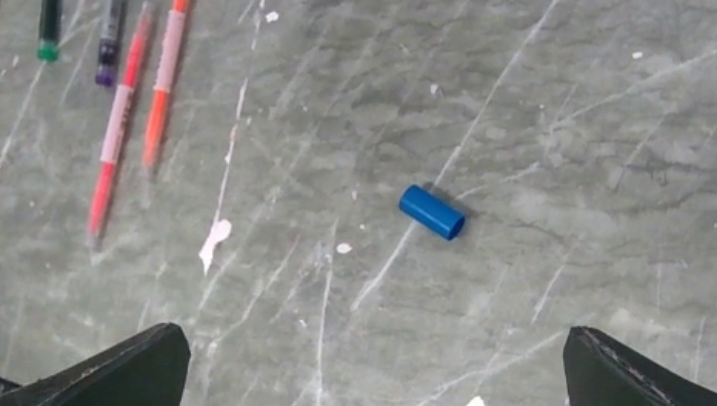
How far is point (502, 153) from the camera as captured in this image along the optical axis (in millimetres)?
326

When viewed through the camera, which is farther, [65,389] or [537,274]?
[537,274]

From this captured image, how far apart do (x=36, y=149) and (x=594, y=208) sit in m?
0.36

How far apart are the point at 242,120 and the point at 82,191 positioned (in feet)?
0.41

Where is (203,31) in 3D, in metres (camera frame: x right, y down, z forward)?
(-0.092, -0.102, 0.414)

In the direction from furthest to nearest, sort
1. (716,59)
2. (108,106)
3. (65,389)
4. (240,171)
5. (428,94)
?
(108,106) > (240,171) > (428,94) > (716,59) > (65,389)

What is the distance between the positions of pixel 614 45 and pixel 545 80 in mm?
35

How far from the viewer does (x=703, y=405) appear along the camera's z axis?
0.09 m

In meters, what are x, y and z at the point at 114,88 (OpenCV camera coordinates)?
(-0.154, -0.072, 0.439)

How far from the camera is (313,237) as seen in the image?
36.4cm

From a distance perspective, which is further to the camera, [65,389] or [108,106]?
[108,106]

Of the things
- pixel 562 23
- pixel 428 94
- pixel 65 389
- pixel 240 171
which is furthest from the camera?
pixel 240 171

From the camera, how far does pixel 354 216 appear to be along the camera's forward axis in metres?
0.35

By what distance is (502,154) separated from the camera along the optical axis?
1.069 ft

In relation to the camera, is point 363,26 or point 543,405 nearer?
point 543,405

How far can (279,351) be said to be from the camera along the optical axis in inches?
14.29

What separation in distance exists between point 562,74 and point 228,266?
8.19 inches

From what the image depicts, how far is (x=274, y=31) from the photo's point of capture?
0.39 m

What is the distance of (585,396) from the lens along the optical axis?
0.13 m

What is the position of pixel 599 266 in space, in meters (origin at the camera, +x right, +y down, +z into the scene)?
(0.111, 0.029, 0.299)

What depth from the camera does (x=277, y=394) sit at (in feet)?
1.18

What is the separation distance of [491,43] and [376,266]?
12.7 cm

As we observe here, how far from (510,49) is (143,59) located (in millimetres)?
230
